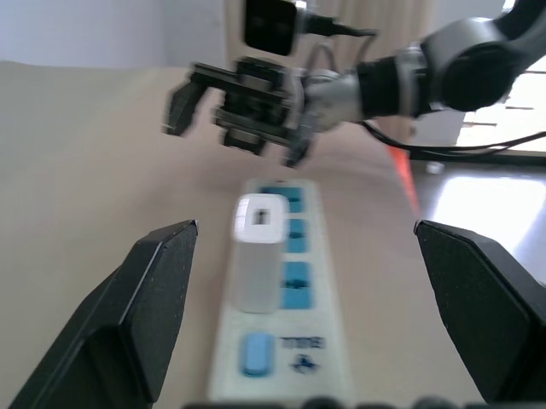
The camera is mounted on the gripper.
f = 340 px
The true width of the blue switch near (258, 344) is 1.3cm.
From the image, the width of the white charger near (260, 225) is estimated at 2.0cm.
The white charger near (260, 225) sits 15.0cm from the camera.
The span of the white charger near (260, 225) along its longest direction is 5.7cm.
The direct distance between the blue switch near (258, 344) and the white charger near (260, 225) works out to 5.2cm.
